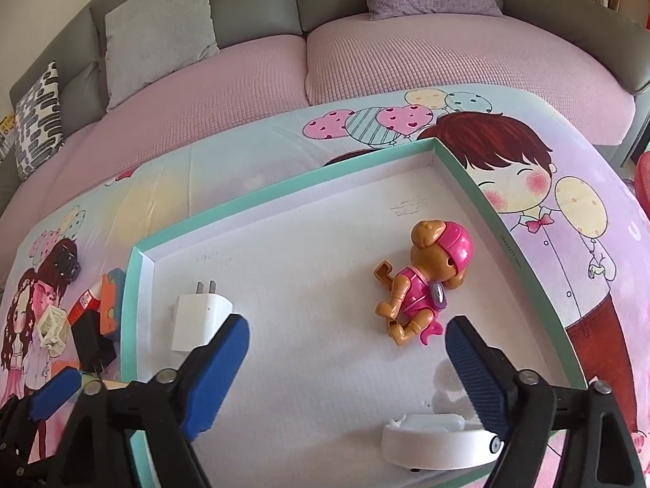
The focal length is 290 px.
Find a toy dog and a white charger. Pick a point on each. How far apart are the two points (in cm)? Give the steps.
Toy dog: pixel (441, 249), depth ≈ 15.8 cm
White charger: pixel (200, 312), depth ≈ 16.8 cm
Difference across the image ≈ 15.6 cm
Depth difference = 16.8 − 15.8 = 1.0 cm
Total distance = √(difference across the image² + depth difference²) = √(15.6² + 1.0²) = 15.6 cm
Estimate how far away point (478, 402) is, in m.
0.07
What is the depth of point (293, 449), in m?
0.14
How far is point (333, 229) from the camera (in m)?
0.22
